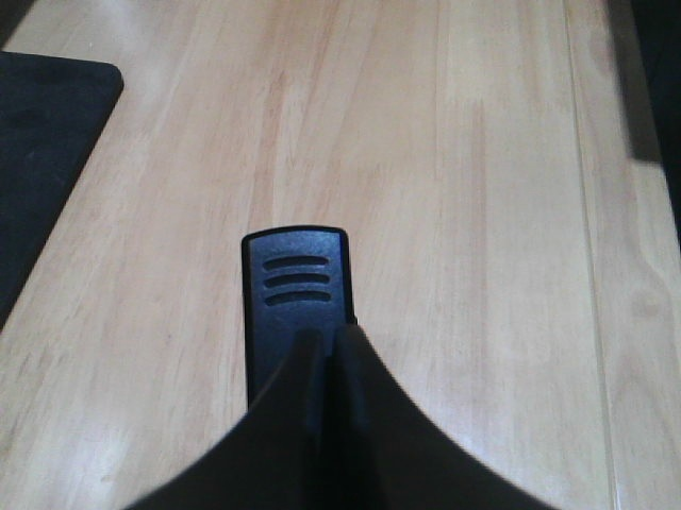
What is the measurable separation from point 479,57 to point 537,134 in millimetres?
67

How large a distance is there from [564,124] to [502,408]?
0.171 meters

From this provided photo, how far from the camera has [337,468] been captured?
0.105 metres

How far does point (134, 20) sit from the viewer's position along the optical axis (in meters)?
0.346

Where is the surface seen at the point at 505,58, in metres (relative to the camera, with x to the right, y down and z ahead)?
(0.113, -0.111, 0.327)

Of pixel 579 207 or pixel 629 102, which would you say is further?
pixel 629 102

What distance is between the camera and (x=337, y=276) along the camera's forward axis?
0.145 meters

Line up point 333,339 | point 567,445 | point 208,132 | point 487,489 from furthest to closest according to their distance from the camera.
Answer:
point 208,132, point 567,445, point 333,339, point 487,489

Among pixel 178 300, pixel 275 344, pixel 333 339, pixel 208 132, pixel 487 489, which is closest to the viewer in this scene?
pixel 487 489

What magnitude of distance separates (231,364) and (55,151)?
0.153m

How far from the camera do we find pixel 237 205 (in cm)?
26.8

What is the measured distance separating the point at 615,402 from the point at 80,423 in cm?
22.0

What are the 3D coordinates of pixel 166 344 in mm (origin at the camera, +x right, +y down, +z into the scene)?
(-70, 48, 231)

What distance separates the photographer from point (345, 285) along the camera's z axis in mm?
144

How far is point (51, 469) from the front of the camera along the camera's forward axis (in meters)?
0.209

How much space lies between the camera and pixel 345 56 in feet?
1.077

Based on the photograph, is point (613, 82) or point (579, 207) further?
point (613, 82)

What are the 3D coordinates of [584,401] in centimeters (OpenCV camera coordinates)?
(10.7, 6.8, 21.7)

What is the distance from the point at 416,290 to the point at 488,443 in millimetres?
71

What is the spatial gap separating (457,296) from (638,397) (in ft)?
0.271

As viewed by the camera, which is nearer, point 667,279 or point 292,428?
point 292,428

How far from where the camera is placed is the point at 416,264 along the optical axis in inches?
9.96

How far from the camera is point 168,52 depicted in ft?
1.082
